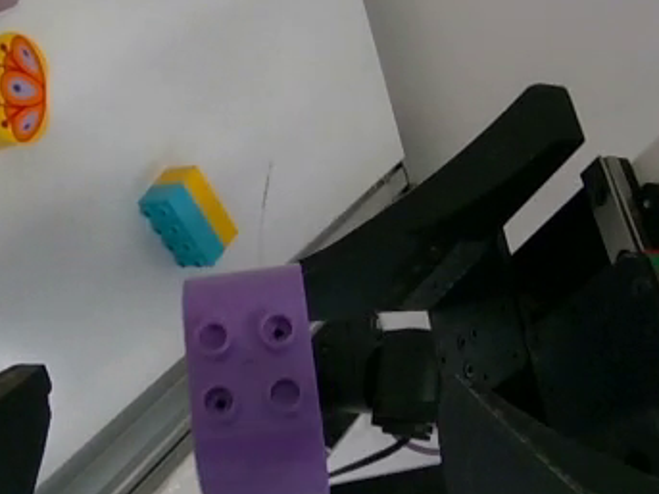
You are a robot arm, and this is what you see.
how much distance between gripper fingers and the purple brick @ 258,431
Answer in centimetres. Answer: 4.0 cm
